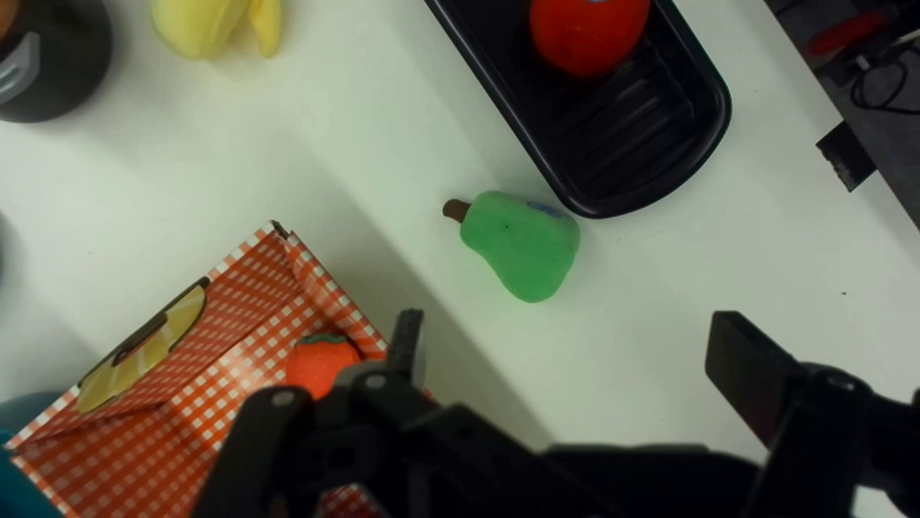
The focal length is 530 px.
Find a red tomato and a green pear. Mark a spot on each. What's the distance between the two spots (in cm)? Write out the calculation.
Red tomato: pixel (590, 32), depth ≈ 33.9 cm
Green pear: pixel (522, 244), depth ≈ 34.3 cm
Offset across the image ≈ 14.3 cm
Depth offset = 34.3 − 33.9 = 0.4 cm
Total distance = √(offset across the image² + depth offset²) = √(14.3² + 0.4²) = 14.3 cm
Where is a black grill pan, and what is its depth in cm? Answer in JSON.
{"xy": [612, 144], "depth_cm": 40.3}
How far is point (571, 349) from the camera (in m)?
0.403
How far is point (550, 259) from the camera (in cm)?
34.1
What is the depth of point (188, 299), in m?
0.267
